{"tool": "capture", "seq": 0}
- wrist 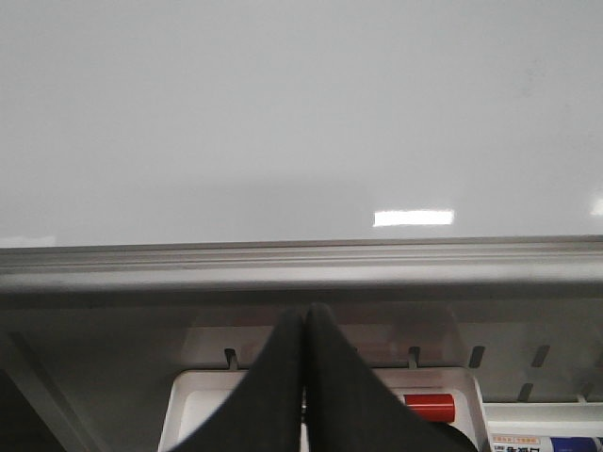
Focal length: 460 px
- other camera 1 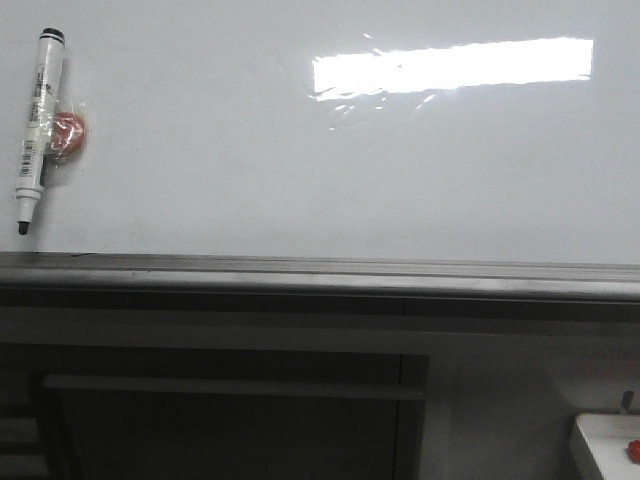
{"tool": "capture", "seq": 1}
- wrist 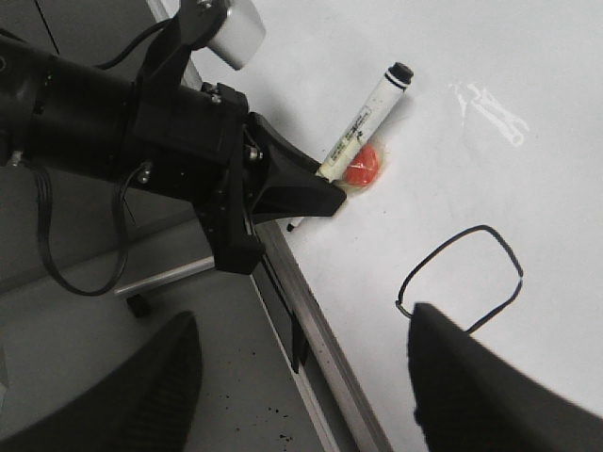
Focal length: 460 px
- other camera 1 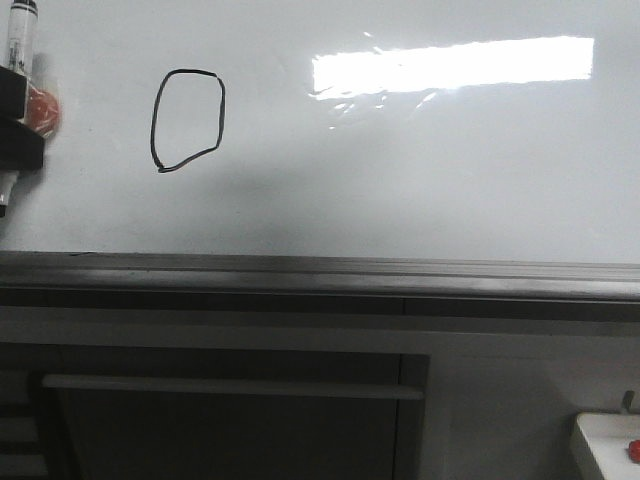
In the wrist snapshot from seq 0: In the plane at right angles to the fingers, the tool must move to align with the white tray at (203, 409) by 0.066 m to the left and 0.155 m down.
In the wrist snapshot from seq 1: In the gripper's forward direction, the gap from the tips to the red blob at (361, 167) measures 0.184 m.
